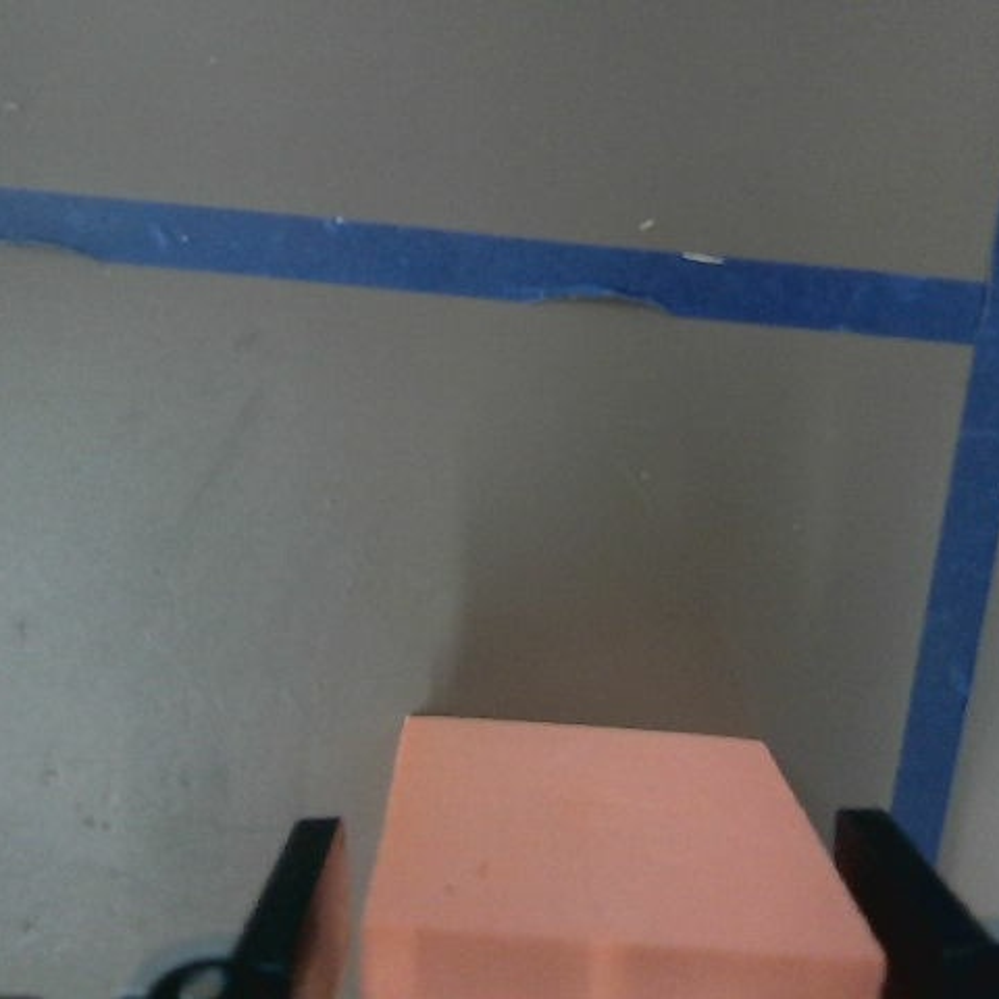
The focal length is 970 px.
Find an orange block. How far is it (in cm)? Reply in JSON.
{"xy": [562, 862], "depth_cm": 12.0}
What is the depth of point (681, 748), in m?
0.161
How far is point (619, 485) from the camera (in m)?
0.160
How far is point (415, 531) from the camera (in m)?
0.162
